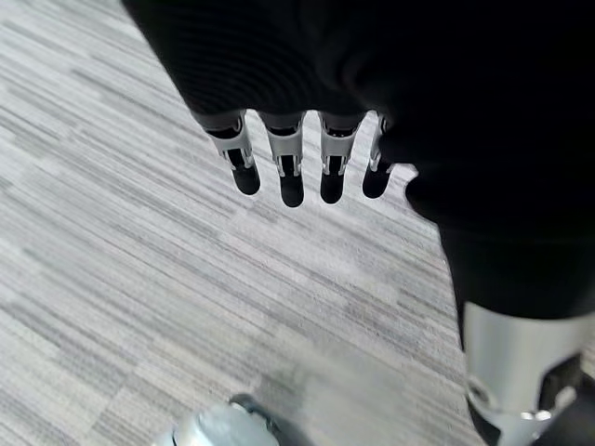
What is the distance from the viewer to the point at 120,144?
690 mm

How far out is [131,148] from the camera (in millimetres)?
689

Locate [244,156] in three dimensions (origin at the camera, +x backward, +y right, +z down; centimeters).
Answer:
(-13.9, -2.8, -4.0)

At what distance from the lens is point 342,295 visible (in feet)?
1.924

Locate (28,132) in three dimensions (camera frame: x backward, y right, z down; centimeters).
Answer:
(-69.0, -65.7, -25.6)

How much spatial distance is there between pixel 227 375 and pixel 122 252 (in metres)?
0.324

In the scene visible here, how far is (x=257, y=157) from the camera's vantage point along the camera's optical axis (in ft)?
2.307

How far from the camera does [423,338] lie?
1.860 ft

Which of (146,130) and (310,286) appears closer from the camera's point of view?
(310,286)

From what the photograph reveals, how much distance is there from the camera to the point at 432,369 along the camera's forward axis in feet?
1.795

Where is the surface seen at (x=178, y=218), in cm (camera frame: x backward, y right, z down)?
(-62.5, -27.0, -4.5)

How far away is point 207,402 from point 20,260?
465 mm

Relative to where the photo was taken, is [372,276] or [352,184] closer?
[372,276]

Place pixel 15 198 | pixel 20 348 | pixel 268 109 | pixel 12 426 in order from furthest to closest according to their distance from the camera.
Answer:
pixel 15 198, pixel 20 348, pixel 12 426, pixel 268 109

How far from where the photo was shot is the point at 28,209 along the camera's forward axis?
2.011ft

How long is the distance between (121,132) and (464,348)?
0.841 metres

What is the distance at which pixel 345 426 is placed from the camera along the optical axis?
50.1 cm

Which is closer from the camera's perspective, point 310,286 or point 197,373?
point 197,373

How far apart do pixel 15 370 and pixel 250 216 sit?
49.4 cm

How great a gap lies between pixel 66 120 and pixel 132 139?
0.584 feet

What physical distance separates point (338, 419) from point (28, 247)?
684mm

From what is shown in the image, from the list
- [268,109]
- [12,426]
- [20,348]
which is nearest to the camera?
[268,109]

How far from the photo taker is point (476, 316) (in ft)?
0.260
